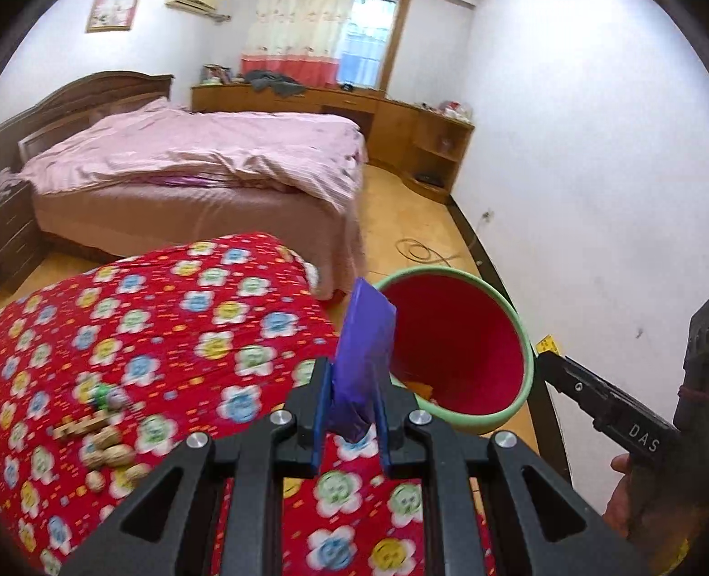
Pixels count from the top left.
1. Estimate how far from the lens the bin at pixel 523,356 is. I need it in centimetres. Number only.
32.1
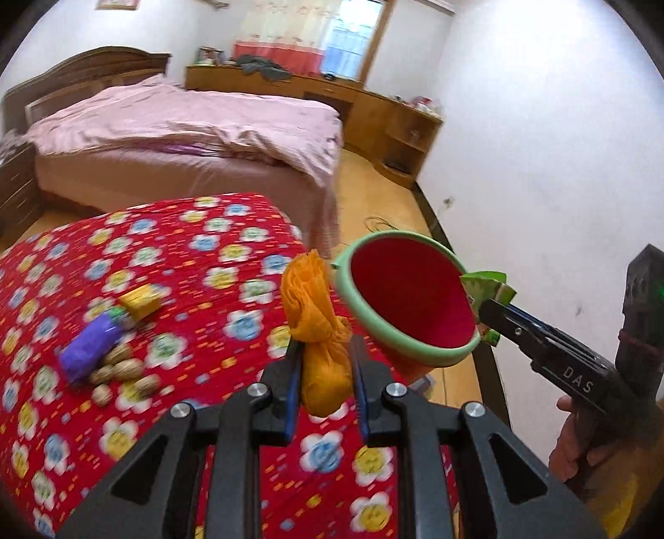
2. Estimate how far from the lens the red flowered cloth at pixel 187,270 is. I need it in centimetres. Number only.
28.1
